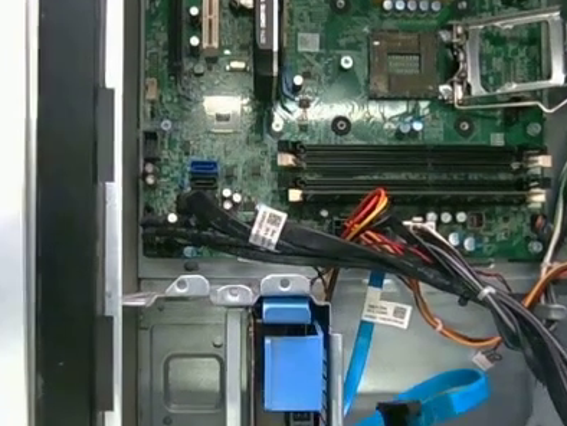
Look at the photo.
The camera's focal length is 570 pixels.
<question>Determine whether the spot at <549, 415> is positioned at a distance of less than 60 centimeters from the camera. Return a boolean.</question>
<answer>true</answer>
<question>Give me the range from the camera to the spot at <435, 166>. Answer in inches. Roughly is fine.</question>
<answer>14 inches</answer>
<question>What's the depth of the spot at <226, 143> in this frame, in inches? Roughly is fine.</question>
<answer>14 inches</answer>
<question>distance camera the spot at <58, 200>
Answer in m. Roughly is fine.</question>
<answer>0.18 meters</answer>
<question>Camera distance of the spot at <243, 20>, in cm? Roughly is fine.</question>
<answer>36 centimeters</answer>
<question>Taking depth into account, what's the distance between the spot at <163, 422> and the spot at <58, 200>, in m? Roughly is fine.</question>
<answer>0.21 meters</answer>
